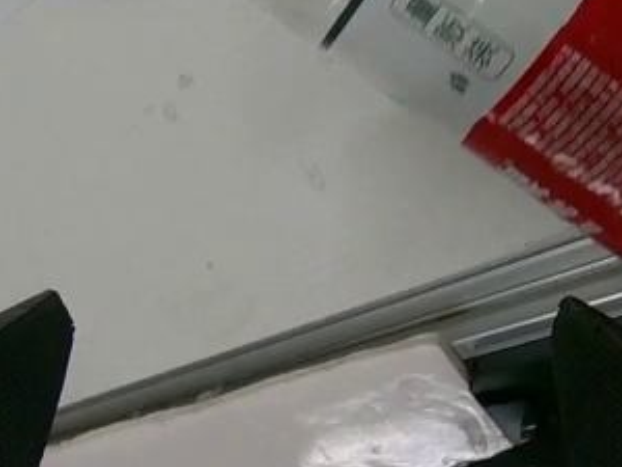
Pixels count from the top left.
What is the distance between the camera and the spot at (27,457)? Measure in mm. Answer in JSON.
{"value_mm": 133}
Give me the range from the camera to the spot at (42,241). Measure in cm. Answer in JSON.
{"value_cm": 34.1}
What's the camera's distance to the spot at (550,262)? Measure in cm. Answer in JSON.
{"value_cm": 27.3}
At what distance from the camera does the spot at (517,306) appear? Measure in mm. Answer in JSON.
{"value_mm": 290}
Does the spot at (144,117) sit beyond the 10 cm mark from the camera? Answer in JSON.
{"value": true}
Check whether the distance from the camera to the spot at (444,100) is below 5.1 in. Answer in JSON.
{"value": false}
